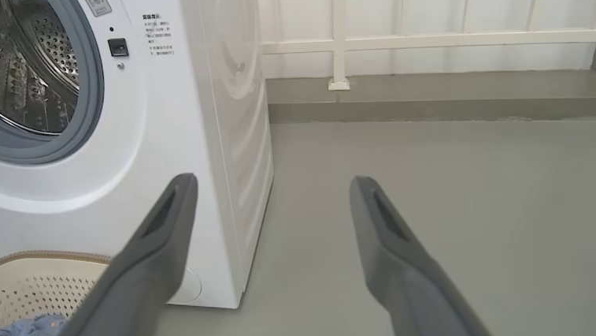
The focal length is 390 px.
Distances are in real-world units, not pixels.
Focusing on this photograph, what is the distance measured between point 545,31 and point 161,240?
1.367 m

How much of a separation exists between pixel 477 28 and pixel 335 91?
18.23 inches

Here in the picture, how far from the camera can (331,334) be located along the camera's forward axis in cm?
62.3

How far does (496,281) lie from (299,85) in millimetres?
851

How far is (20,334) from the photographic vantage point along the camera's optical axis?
1.838 feet

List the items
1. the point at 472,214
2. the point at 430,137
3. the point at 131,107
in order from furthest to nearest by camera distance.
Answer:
the point at 430,137 → the point at 472,214 → the point at 131,107

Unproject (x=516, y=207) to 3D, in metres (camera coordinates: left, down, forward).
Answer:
(-0.448, 0.078, 0.857)

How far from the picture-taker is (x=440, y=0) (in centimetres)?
115.6

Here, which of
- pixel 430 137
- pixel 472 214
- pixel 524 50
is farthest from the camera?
pixel 524 50

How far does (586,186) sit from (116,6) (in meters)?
0.992

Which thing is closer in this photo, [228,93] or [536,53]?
[228,93]

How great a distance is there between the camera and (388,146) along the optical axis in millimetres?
1102

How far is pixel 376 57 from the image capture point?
1.350 meters

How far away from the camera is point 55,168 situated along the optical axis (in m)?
0.534

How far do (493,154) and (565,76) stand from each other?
491 mm

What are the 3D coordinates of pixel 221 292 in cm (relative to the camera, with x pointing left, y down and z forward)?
(11.9, 18.9, 61.3)

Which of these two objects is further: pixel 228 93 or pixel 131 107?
pixel 228 93

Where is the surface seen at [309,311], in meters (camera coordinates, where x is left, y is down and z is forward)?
(-0.015, 0.229, 0.658)

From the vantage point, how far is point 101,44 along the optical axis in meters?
0.423

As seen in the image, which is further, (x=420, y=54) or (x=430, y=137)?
(x=420, y=54)

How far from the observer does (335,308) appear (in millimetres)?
662

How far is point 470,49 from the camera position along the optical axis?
4.286 ft

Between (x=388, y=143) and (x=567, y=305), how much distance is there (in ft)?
1.838
